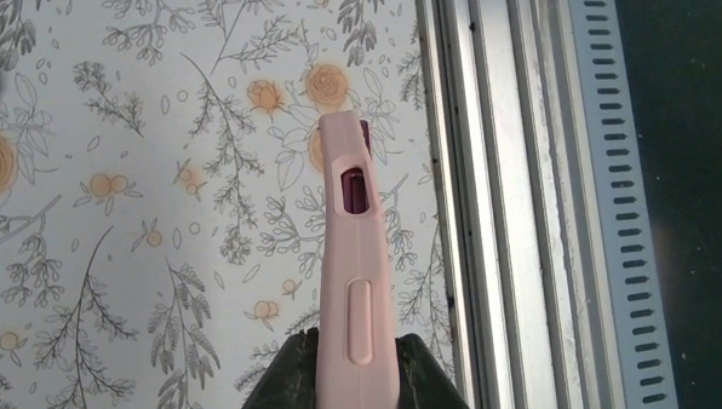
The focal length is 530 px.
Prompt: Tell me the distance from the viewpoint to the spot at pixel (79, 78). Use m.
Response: 0.291m.

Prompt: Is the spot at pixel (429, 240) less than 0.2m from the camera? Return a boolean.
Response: False

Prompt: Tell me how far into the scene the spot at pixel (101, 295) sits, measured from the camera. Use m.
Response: 0.285m.

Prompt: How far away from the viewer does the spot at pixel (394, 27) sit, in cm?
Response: 34.1cm.

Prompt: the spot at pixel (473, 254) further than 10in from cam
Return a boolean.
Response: True

